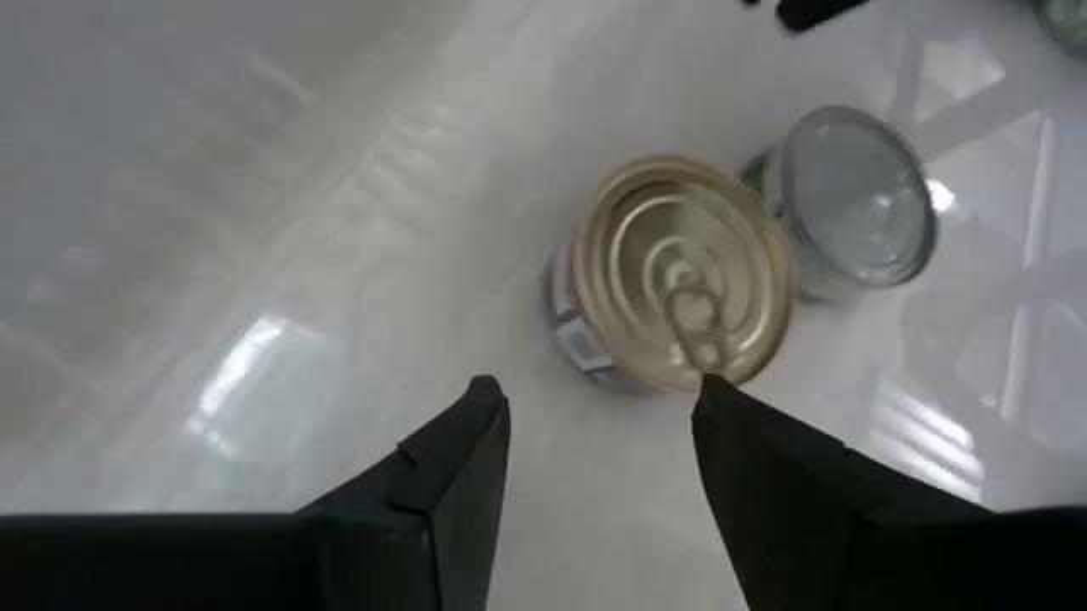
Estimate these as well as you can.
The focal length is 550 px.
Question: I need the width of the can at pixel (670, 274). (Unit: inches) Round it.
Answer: 3 in

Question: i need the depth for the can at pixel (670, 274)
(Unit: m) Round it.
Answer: The can at pixel (670, 274) sits about 0.19 m away.

